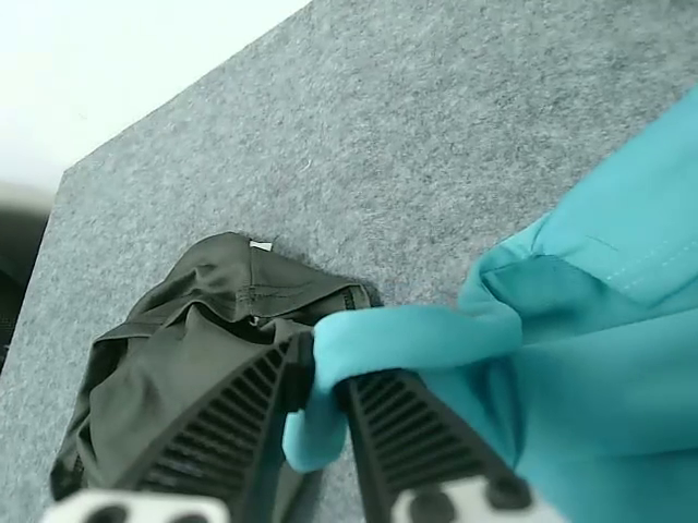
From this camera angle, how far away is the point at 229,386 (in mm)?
105

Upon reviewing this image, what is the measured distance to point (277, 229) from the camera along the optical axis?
31.8cm

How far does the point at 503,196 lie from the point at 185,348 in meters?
0.178

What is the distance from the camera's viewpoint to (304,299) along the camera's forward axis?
9.98 inches

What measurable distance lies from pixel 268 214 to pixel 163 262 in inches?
4.19

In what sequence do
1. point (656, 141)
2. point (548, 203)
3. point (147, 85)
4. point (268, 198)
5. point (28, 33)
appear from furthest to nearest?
1. point (147, 85)
2. point (28, 33)
3. point (268, 198)
4. point (548, 203)
5. point (656, 141)

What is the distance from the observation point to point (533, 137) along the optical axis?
0.797ft

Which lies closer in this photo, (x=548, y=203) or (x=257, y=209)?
(x=548, y=203)

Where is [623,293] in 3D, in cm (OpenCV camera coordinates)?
(9.6, 1.1, 17.3)

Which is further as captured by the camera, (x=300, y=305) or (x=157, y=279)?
(x=157, y=279)

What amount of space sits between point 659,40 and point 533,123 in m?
0.064

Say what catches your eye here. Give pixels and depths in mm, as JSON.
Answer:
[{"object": "dark green shirt", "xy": [165, 339], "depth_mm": 268}]

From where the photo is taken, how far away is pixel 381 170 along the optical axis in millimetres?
291

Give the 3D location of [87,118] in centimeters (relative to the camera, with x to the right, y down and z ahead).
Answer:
(-28.1, -15.7, 53.4)

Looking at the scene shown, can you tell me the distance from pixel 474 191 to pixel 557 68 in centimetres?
7.7

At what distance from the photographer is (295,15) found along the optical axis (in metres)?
0.438

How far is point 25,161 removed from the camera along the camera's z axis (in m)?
0.580

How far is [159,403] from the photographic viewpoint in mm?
242
